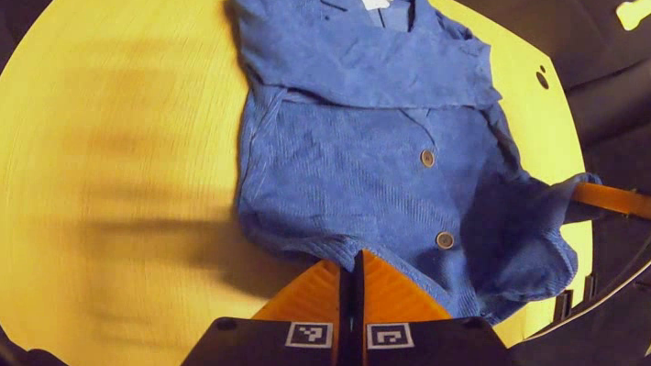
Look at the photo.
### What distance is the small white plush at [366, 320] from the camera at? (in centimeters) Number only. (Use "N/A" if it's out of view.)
N/A

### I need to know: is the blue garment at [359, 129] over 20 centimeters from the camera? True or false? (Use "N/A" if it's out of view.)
true

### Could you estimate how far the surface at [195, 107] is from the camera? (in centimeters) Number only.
25.8

